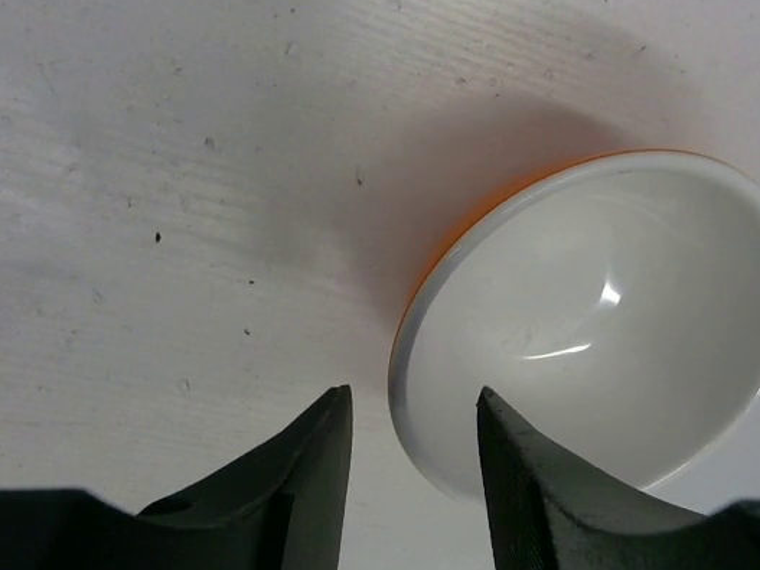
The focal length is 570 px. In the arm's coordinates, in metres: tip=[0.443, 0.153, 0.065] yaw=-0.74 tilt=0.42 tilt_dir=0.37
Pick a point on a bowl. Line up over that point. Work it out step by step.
Bowl: at (620, 297)
Where the gripper would land: (410, 371)
Error right in the image ≈ 0.081 m
Error up in the image ≈ -0.004 m
Image right, in the arm's axes = (cos(yaw), sin(yaw)) = (cos(-0.74), sin(-0.74)) = (0.738, -0.674)
Image up, in the arm's axes = (-sin(yaw), cos(yaw)) = (0.674, 0.738)
Move = error right · image right + error up · image up = 0.081 · (0.738, -0.674) + (-0.004) · (0.674, 0.738) = (0.057, -0.058) m
New position = tip + move = (0.443, 0.153) + (0.057, -0.058) = (0.500, 0.095) m
Distance to move = √(0.057² + (-0.058)²) = 0.081 m
Lined up to begin with (within 0.02 m)? 0.081 ≥ 0.02, so no
